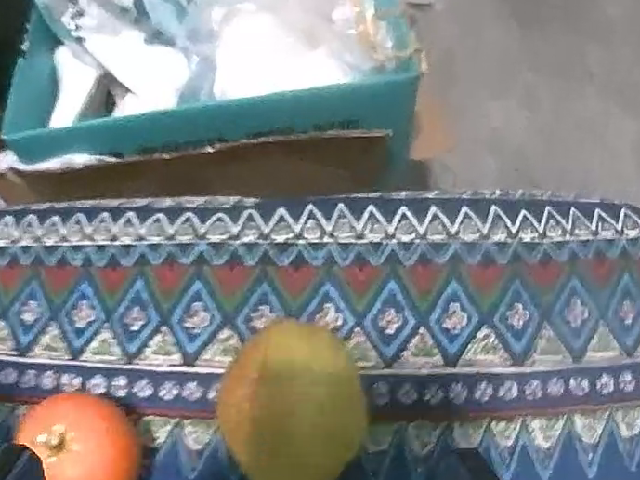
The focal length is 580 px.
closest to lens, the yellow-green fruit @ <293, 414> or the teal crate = yellow-green fruit
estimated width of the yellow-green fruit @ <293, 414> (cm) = 6.9
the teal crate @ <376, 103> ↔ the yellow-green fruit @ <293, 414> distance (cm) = 29.0
